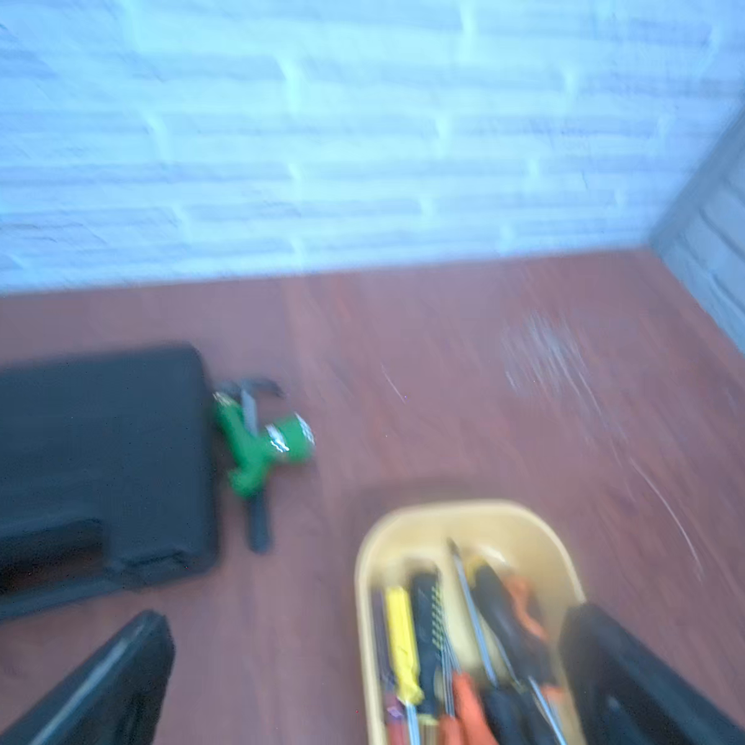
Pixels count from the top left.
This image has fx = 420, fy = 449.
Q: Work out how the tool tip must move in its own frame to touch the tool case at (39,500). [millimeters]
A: 243 left, then 122 down, then 173 forward
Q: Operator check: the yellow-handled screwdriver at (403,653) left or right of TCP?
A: right
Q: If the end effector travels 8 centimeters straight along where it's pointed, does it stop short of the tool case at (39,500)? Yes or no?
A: yes
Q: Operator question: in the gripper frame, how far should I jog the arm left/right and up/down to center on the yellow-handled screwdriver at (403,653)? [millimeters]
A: 23 right, then 216 down
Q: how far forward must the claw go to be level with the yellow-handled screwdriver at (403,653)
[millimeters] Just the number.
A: 126
